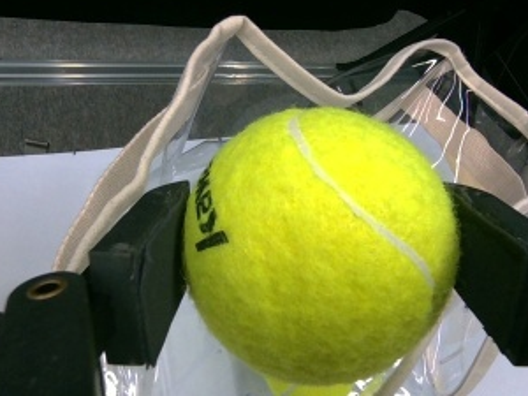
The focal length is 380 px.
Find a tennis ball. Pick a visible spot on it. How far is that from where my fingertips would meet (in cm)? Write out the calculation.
Where the fingertips would meet: at (312, 206), depth ≈ 11.2 cm
Tennis ball: at (321, 256), depth ≈ 7.0 cm
Forward = object depth − fingertip depth = 7.0 − 11.2 = -4.2 cm
Right of the fingertips ≈ -0.2 cm
Down from the fingertips ≈ 0.7 cm
Distance = √(forward² + right² + down²) = √((-4.2)² + (-0.2)² + 0.7²) = 4.3 cm
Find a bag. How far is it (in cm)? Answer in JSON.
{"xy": [484, 141], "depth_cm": 29.7}
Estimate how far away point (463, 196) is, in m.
0.090
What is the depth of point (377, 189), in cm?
7.3
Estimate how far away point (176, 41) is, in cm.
127.1
